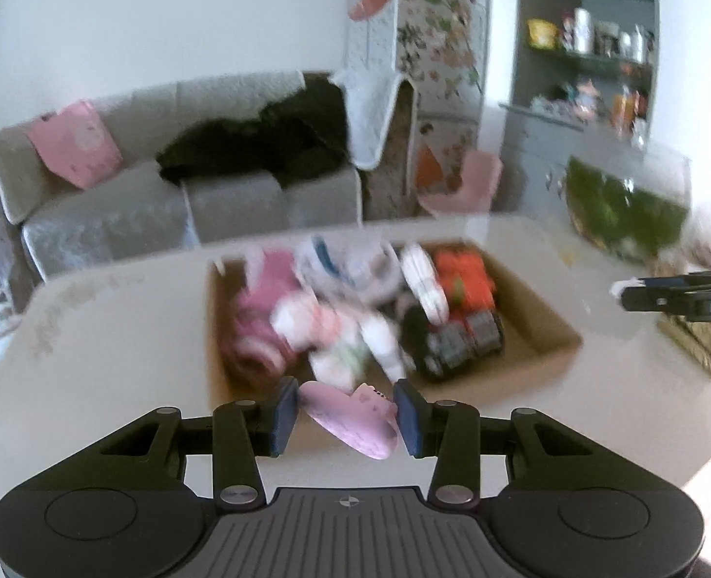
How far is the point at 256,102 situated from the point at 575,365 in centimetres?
155.4

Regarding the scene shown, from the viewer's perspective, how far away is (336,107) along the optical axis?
1204 mm

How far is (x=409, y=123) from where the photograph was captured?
1.196m

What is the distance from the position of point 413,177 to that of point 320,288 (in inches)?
52.89

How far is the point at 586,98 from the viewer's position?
1.005m

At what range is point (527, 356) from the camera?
0.345 metres

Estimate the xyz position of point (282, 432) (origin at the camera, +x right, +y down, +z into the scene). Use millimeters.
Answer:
(-23, 45, 107)

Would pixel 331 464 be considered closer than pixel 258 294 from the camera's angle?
Yes

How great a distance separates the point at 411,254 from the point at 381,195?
102.3 cm

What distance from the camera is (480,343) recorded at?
11.89 inches

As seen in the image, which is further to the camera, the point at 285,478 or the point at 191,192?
the point at 191,192

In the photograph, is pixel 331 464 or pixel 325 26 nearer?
pixel 331 464

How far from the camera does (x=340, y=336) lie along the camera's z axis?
289mm

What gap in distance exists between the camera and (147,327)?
0.355 meters

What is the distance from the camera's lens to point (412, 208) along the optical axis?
1502 mm

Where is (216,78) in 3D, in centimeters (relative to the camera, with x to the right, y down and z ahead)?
(-61.3, -94.7, 134.8)

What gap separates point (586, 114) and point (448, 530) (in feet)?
4.810
